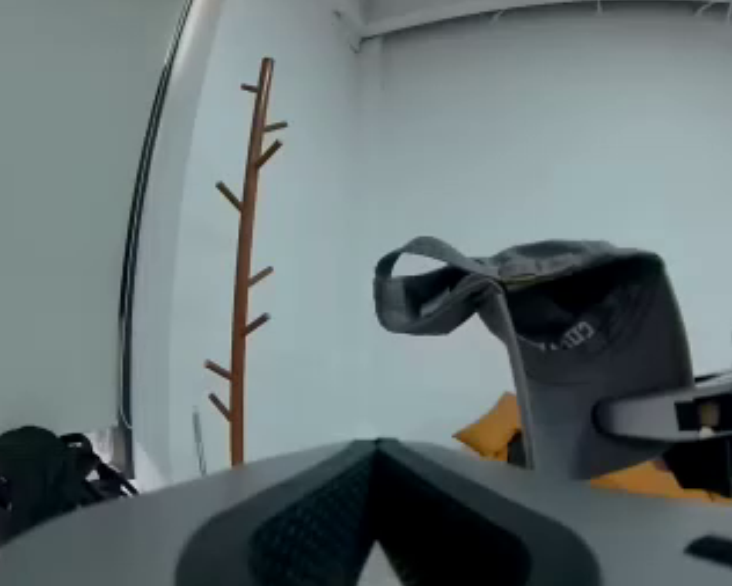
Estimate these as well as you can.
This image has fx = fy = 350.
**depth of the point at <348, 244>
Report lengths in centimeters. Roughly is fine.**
Maybe 179 cm.

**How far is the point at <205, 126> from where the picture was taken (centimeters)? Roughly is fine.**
It's about 99 cm away.

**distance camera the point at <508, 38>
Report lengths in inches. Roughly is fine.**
Roughly 58 in from the viewpoint.

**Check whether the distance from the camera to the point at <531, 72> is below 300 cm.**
Yes.

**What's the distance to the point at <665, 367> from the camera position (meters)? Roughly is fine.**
The point at <665, 367> sits about 0.21 m away.

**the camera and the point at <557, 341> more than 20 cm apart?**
Yes.

